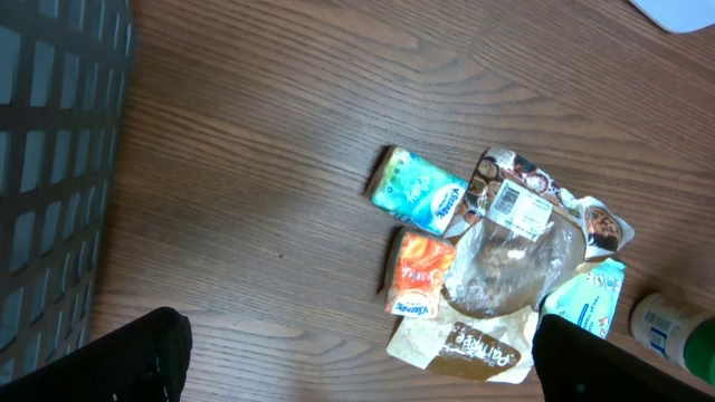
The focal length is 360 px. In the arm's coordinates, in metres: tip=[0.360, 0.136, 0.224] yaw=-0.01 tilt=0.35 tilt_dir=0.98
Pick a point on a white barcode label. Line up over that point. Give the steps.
White barcode label: at (520, 211)
Spot straight below the gripper: (307, 197)
Gap right in the image ≈ 0.187 m
Gap up in the image ≈ -0.012 m
Image right, in the arm's axes = (cos(yaw), sin(yaw)) = (cos(-0.01), sin(-0.01)) = (1.000, -0.010)
Image up, in the arm's axes = (-sin(yaw), cos(yaw)) = (0.010, 1.000)
Move = gap right × image right + gap up × image up = 0.187 × (1.000, -0.010) + (-0.012) × (0.010, 1.000) = (0.187, -0.014) m
Target = tip + move = (0.360, 0.136) + (0.187, -0.014) = (0.547, 0.122) m
Length of the move = √(0.187² + (-0.014)²) = 0.188 m
Lined up before moving (within 0.02 m)? 0.188 ≥ 0.02, so no
